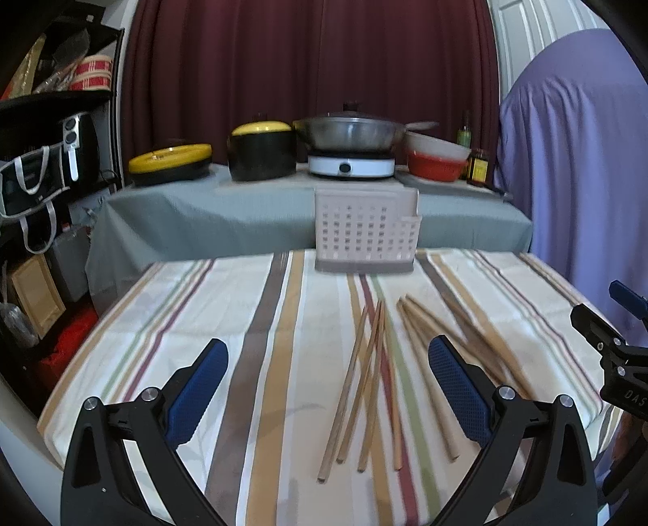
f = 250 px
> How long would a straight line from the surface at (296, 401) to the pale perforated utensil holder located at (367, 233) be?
The distance is about 0.286 m.
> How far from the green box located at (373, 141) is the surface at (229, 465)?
I can't answer that: there isn't a green box in the photo.
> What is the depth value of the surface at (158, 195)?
It's about 0.529 m away.
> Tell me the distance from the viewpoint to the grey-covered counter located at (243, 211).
Maybe 0.556 m.
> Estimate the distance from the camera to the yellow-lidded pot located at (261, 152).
Somewhere near 0.605 m.
